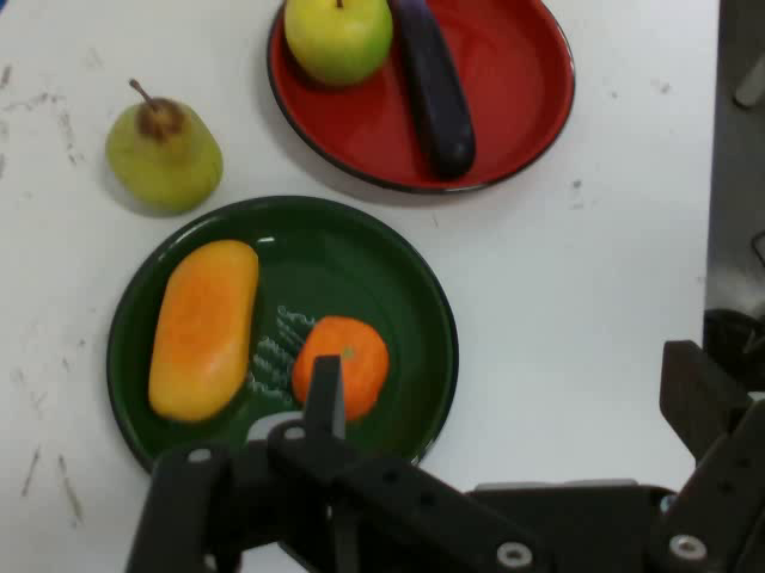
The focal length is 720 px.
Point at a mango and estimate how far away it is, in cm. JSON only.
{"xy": [202, 327], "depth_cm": 43.6}
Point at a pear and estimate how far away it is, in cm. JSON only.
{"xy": [164, 149], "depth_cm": 45.7}
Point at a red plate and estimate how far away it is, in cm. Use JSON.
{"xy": [514, 72], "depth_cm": 60.4}
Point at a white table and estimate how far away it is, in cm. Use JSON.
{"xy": [598, 240], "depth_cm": 56.6}
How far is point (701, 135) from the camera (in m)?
0.615
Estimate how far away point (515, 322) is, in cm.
53.1
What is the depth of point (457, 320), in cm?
52.6
